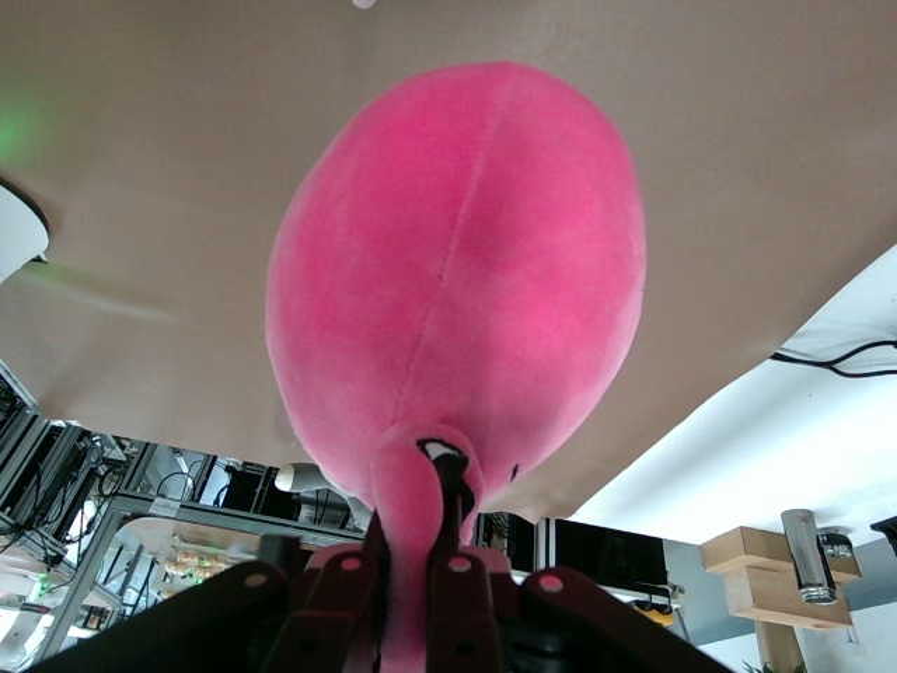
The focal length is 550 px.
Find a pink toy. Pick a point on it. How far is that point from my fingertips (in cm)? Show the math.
Where the fingertips would meet: pixel (418, 547), depth ~ 16.4 cm
Pink toy: pixel (456, 279), depth ~ 15.7 cm
Forward = object depth - fingertip depth = 15.7 - 16.4 = -0.7 cm
Right of the fingertips ~ 1.1 cm
Down from the fingertips ~ -8.0 cm
Distance = sqrt(forward**2 + right**2 + down**2) = sqrt((-0.7)**2 + 1.1**2 + (-8.0)**2) = 8.1 cm
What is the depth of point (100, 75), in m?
0.499
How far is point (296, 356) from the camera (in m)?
0.169
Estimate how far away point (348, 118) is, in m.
0.507
